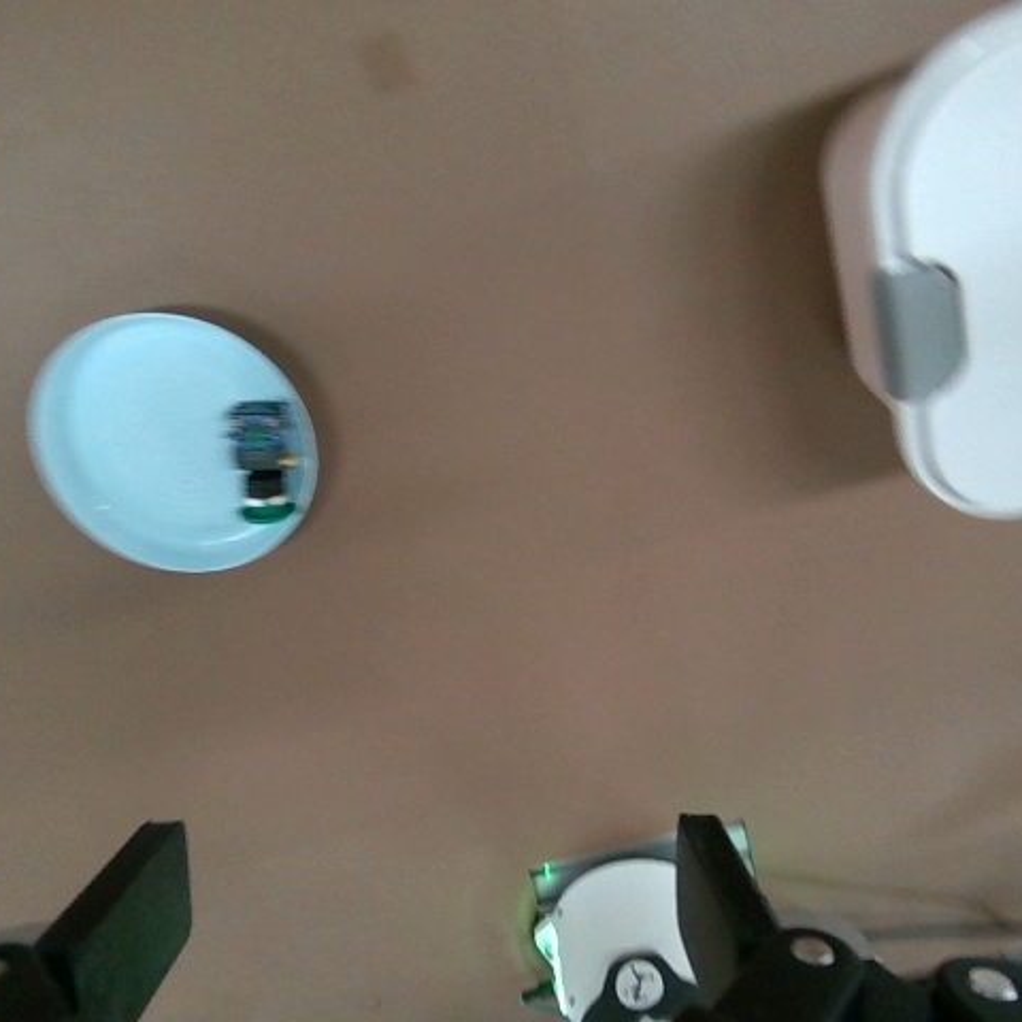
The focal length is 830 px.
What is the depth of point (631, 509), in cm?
59.1
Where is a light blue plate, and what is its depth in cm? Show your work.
Location: (130, 403)
Edge pixels: (36, 382), (306, 502)
Size in the image = √((306 − 36)² + (502 − 382)²) = 295 px
Physical size ≈ 18.9 cm
Depth = focal length × physical size / size in the image = 830 × 18.9 / 295 = 53.2 cm
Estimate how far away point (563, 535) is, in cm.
60.0
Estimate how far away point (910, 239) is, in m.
0.371
